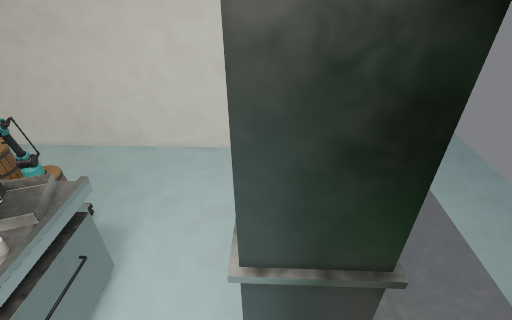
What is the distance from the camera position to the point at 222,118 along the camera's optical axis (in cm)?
430.1

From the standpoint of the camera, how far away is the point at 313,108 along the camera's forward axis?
344mm

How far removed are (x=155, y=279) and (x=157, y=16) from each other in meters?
3.046

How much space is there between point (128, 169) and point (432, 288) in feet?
12.953

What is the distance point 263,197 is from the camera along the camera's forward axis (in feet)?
1.407

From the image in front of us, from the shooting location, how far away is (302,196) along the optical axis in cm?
42.4

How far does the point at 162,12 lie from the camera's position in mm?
3516

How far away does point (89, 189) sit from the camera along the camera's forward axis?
7.825 ft

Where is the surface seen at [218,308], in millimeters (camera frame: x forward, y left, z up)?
(2446, 322, -1274)

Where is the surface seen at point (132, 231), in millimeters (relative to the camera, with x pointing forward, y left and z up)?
(3164, 1371, -794)

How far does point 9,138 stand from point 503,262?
15.343 ft

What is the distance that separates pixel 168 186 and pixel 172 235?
87.3 cm

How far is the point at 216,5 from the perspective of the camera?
344.6 cm

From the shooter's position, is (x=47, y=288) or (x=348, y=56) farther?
(x=47, y=288)

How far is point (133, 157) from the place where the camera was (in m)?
4.384

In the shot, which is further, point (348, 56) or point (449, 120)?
point (449, 120)

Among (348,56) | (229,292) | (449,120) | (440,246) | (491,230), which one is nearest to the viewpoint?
(348,56)

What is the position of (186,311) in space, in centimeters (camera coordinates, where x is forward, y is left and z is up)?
(242.8, 59.2, -129.0)

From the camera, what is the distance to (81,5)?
11.527ft

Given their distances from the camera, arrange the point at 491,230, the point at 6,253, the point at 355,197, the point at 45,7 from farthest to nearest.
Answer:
1. the point at 45,7
2. the point at 491,230
3. the point at 6,253
4. the point at 355,197

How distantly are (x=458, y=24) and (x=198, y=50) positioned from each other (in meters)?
3.828

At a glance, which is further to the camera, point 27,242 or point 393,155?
point 27,242

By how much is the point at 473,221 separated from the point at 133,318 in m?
3.650
